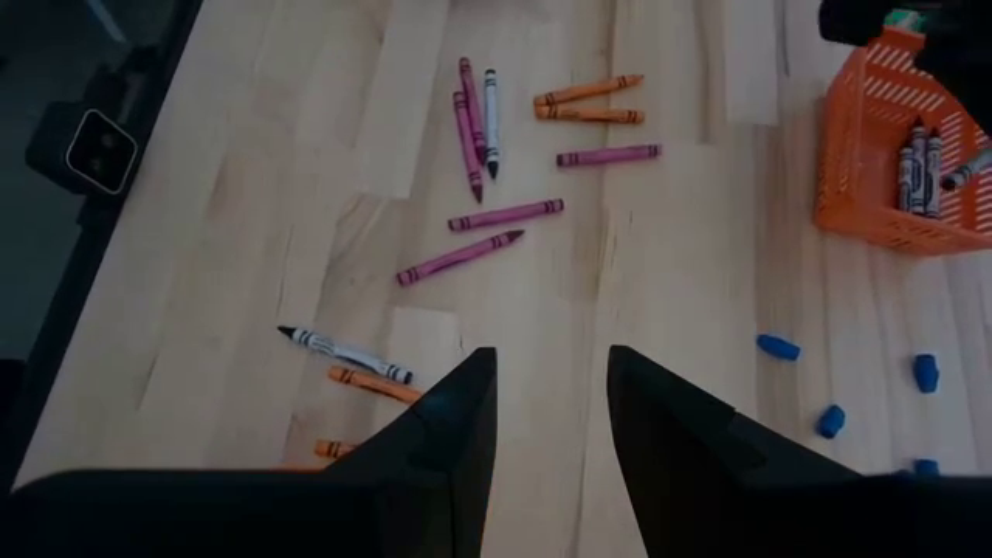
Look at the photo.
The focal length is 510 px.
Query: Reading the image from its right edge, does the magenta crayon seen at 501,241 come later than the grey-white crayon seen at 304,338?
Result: no
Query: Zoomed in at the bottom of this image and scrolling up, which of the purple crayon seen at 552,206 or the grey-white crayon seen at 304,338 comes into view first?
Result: the grey-white crayon
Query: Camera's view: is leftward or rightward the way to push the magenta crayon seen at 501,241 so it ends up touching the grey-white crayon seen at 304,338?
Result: leftward
